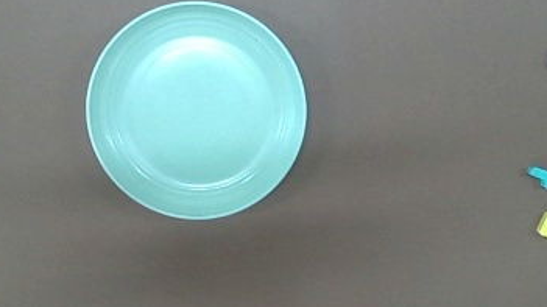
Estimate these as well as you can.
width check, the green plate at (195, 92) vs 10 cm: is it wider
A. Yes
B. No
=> A.
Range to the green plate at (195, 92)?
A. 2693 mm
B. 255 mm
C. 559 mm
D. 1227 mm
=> C.
